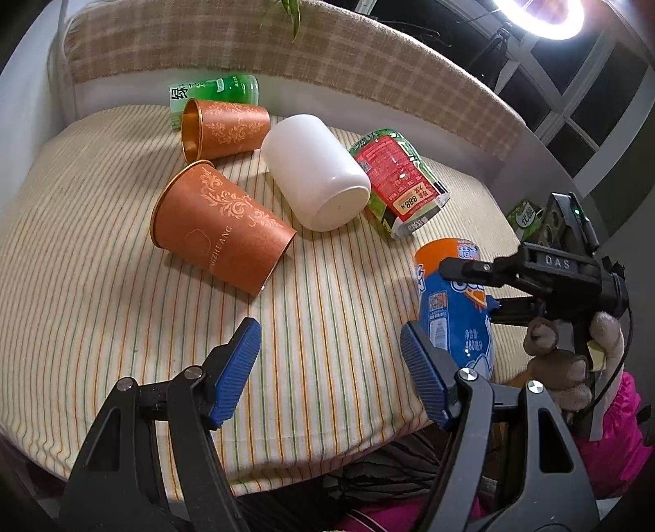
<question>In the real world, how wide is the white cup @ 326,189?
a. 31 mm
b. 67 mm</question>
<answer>b. 67 mm</answer>
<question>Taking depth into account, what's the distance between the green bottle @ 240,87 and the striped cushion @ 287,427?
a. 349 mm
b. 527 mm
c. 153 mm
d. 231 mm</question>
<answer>a. 349 mm</answer>
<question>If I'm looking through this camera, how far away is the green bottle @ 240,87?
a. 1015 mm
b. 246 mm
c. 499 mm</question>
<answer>b. 246 mm</answer>
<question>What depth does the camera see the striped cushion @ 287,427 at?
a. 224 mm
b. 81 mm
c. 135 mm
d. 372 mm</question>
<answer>c. 135 mm</answer>
